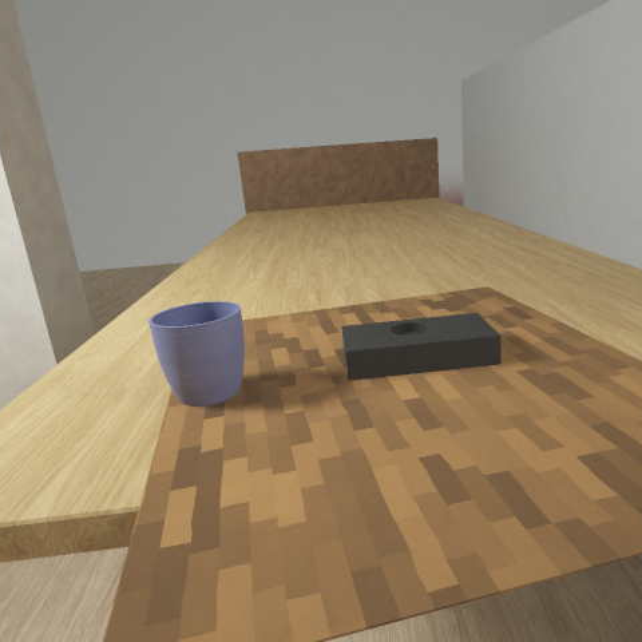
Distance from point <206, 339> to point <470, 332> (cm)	23.5
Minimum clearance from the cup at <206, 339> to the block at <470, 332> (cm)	8.9
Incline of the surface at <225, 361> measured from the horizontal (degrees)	83
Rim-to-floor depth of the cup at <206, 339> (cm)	7.2
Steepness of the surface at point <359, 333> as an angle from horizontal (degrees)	0
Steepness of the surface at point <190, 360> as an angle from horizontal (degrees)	85
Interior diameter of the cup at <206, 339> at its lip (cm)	7.0
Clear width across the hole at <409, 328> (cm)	3.7
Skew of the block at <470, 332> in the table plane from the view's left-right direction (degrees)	1
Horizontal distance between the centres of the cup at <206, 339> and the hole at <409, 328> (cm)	19.2
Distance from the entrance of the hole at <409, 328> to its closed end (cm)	0.9
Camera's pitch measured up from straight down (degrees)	73
